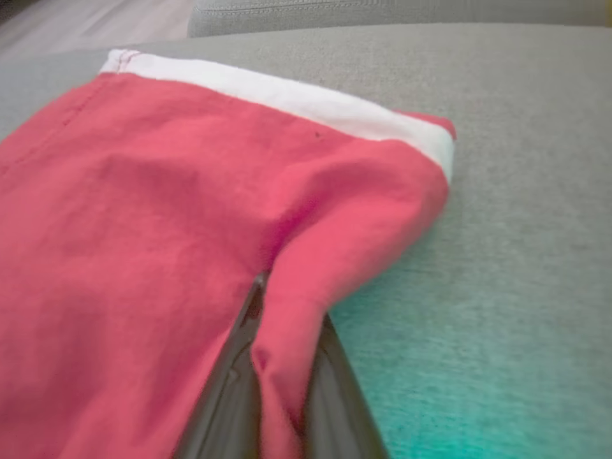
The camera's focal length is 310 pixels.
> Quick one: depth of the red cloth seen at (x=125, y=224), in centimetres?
9.6
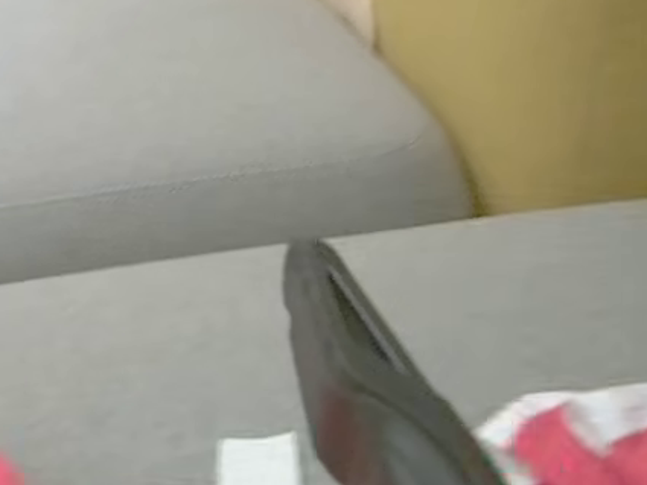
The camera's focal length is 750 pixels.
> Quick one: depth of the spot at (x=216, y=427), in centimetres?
27.6
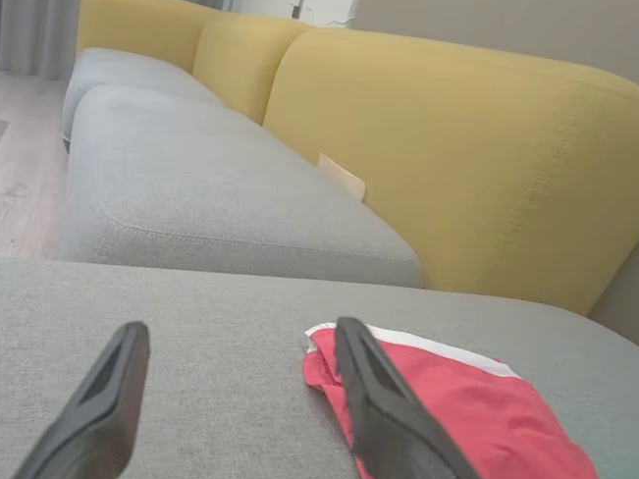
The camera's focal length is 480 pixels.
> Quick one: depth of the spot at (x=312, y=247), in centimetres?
72.3
